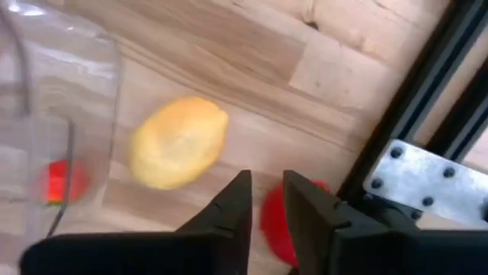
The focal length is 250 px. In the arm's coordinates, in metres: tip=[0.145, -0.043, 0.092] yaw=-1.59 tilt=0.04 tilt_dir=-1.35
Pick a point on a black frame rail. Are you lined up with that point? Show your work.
Black frame rail: at (427, 99)
Going straight down, the gripper lands at: (256, 118)
Offset right in the picture ≈ 0.132 m
Offset up in the picture ≈ 0.019 m
Picture right, in the arm's axes = (cos(yaw), sin(yaw)) = (cos(-1.59), sin(-1.59)) = (-0.019, -1.000)
Picture up, in the arm's axes = (-sin(yaw), cos(yaw)) = (1.000, -0.019)
Move = offset right × picture right + offset up × picture up = 0.132 × (-0.019, -1.000) + 0.019 × (1.000, -0.019) = (0.016, -0.132) m
Target = tip + move = (0.145, -0.043) + (0.016, -0.132) = (0.161, -0.175) m
Distance to move = √(0.016² + (-0.132)²) = 0.133 m
Lined up (within 0.02 m)? 0.133 ≥ 0.02, so no
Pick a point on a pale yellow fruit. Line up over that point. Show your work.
Pale yellow fruit: at (179, 141)
Going straight down, the gripper lands at: (256, 118)
Offset right in the picture ≈ -0.051 m
Offset up in the picture ≈ 0.000 m
Picture right, in the arm's axes = (cos(yaw), sin(yaw)) = (cos(-1.59), sin(-1.59)) = (-0.019, -1.000)
Picture up, in the arm's axes = (-sin(yaw), cos(yaw)) = (1.000, -0.019)
Move = offset right × picture right + offset up × picture up = -0.051 × (-0.019, -1.000) + 0.000 × (1.000, -0.019) = (0.001, 0.051) m
Target = tip + move = (0.145, -0.043) + (0.001, 0.051) = (0.146, 0.008) m
Distance to move = √(0.001² + 0.051²) = 0.051 m
Lined up before moving (within 0.02 m)? 0.051 ≥ 0.02, so no
